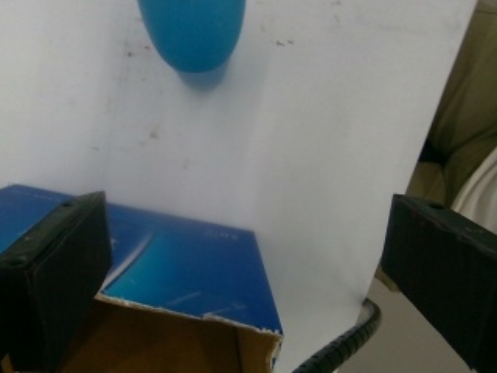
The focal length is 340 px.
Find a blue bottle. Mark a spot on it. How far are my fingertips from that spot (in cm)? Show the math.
Where the fingertips would meet: pixel (241, 209), depth ≈ 11.4 cm
Blue bottle: pixel (193, 27), depth ≈ 15.1 cm
Ahead = object depth - fingertip depth = 15.1 - 11.4 = 3.7 cm
Right of the fingertips ≈ -1.8 cm
Down from the fingertips ≈ -7.9 cm
Total distance = √(ahead² + right² + down²) = √(3.7² + (-1.8)² + (-7.9)²) = 8.9 cm
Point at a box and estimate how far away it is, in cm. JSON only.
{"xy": [168, 305], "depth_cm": 19.0}
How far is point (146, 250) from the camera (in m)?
0.253
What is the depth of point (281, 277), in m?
0.364
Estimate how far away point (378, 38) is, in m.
0.309
